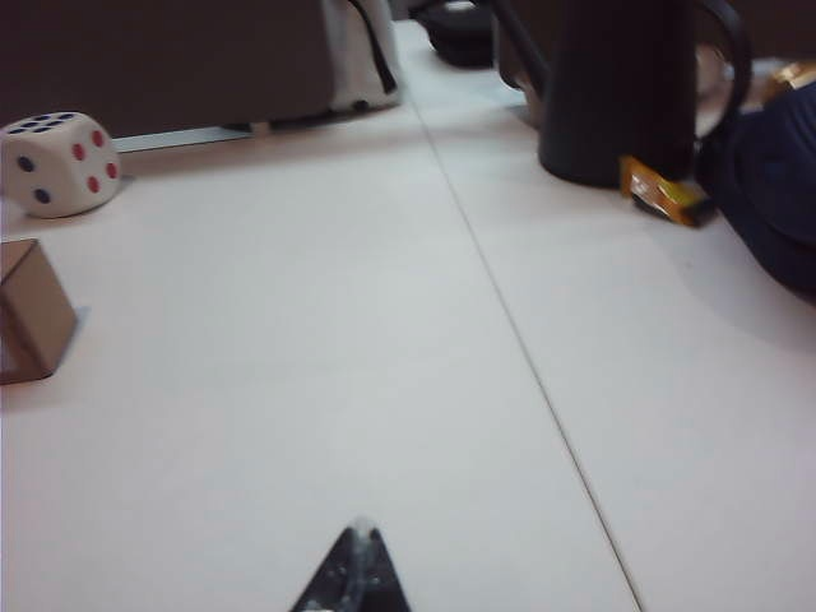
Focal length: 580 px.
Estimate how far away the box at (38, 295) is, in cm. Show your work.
Actual span ≈ 8.7 cm
Edges: (38, 244), (38, 378)
Span in the image = 378 - 244 = 134 px
Distance = focal length * actual span / span in the image = 580 * 8.7 / 134 = 37.7 cm
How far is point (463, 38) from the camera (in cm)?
89.1
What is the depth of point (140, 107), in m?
0.687
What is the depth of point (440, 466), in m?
0.282
